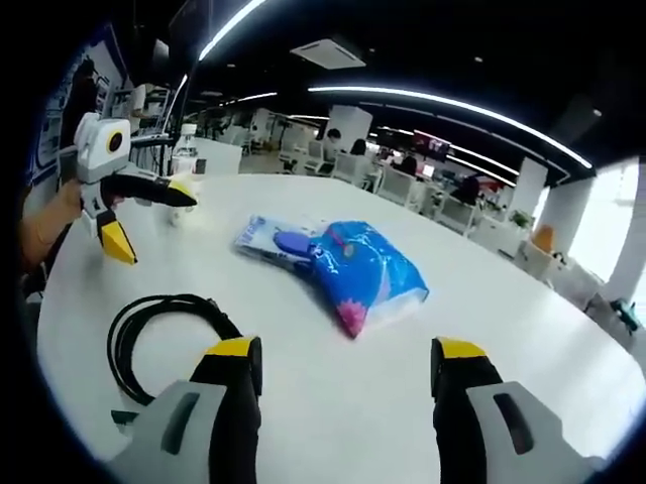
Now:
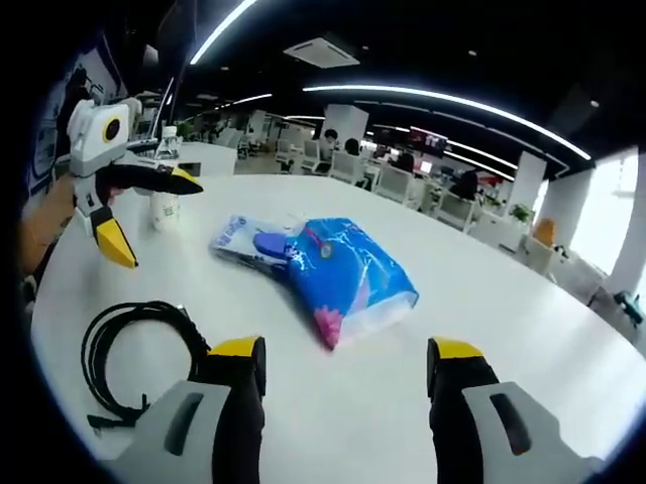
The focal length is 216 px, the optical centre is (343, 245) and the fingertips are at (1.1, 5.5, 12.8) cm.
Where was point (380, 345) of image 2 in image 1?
[396, 335]
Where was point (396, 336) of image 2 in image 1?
[409, 327]
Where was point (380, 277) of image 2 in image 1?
[397, 275]
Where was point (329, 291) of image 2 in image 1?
[353, 286]
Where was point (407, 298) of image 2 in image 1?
[417, 294]
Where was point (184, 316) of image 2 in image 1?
[214, 307]
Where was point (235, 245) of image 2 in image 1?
[258, 243]
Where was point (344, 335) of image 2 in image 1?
[367, 325]
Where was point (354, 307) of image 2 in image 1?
[378, 300]
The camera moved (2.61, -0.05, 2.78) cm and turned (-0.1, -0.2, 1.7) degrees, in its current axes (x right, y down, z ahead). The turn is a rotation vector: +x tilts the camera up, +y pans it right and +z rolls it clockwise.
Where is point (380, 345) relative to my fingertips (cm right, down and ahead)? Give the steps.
Match in image 1: (396, 335)
Lens distortion: too large to triangulate
Estimated depth ≈ 20.8 cm
Right of the camera ≈ 3.8 cm
Down from the camera ≈ 10.6 cm
From the fingertips = (right, down, depth) - fingertips = (3.8, 10.6, 20.8) - (1.1, 5.5, 12.8) = (2.7, 5.1, 8.0) cm
Between the fingers? no
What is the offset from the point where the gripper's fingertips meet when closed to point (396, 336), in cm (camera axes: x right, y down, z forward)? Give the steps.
Match in image 1: (409, 327)
Lens distortion: too large to triangulate
Estimated depth ≈ 22.4 cm
Right of the camera ≈ 5.9 cm
Down from the camera ≈ 10.3 cm
From the fingertips = (right, down, depth) - fingertips = (5.9, 10.3, 22.4) - (1.1, 5.5, 12.8) = (4.8, 4.8, 9.6) cm
Between the fingers? no
